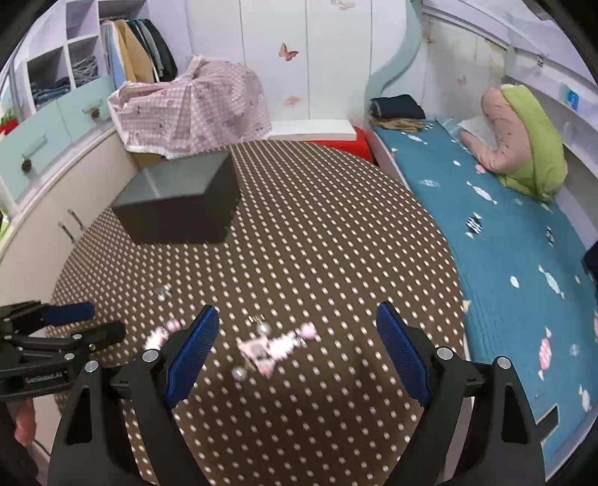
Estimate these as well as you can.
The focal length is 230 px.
Looking at this photo, is the pink jewelry at pixel (274,347) farther from the camera than the point at (409,110)? Return a boolean.
false

Measure how far the point at (409,110) and the pink jewelry at pixel (274,347) are from each other. Reply in plain English.
The direct distance between the point at (409,110) and the pink jewelry at pixel (274,347) works out to 57.8 inches.

If you measured from the camera, would the point at (101,259) or the point at (389,286) be closer? Reply in plain English.
In the depth comparison of the point at (101,259) and the point at (389,286), the closer one is the point at (389,286).

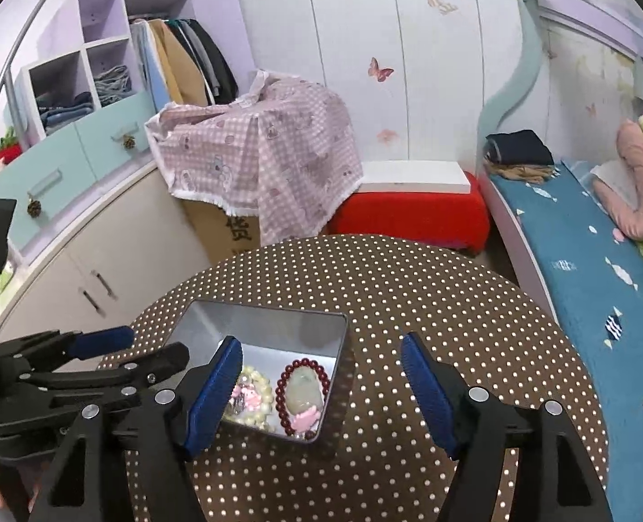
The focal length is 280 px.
Looking at this photo, is the pink charm at pixel (303,418) farther from the camera than the tin at pixel (270,328)? Return a boolean.
false

Measure how far the tin at pixel (270,328) and the pink charm at pixel (303,418) are from each other. Reply in plain English.
The direct distance between the tin at pixel (270,328) and the pink charm at pixel (303,418) works out to 3.3 inches.

If you measured from the camera, would the point at (168,400) or the point at (487,326) be closer? Reply in plain English.
In the depth comparison of the point at (168,400) and the point at (487,326), the closer one is the point at (168,400).

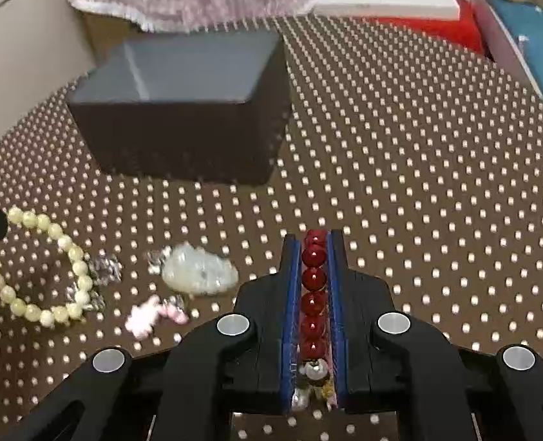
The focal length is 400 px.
Looking at this photo, is the point at (432,60) farther from the camera than the jade pendant at pixel (199,272)? Return a boolean.
true

Measure how far the small pink charm at pixel (154,314) and the jade pendant at pixel (199,272) are from each other. Reply in plain English.
The direct distance between the small pink charm at pixel (154,314) and the jade pendant at pixel (199,272) works out to 1.4 inches.

If you measured from the camera, would the point at (352,290) or the small pink charm at pixel (154,314) be closer? Reply in plain English.
In the depth comparison of the point at (352,290) and the small pink charm at pixel (154,314), the closer one is the point at (352,290).

